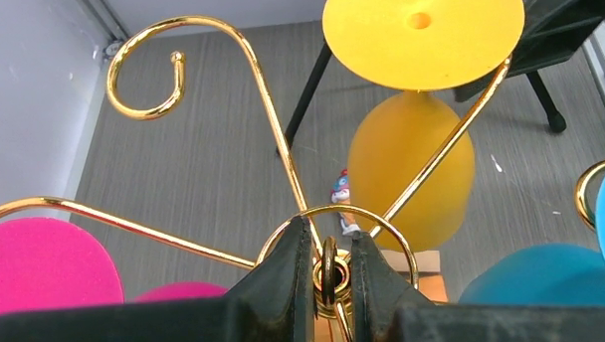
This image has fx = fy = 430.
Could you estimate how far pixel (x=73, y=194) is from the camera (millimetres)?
612 millimetres.
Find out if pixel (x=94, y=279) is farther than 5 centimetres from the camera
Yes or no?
Yes.
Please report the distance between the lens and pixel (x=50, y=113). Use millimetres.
622 millimetres.
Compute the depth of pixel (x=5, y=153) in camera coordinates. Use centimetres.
54.4 centimetres.
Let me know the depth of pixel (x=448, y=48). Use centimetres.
14.9 centimetres.
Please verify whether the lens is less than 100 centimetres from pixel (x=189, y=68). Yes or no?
Yes.
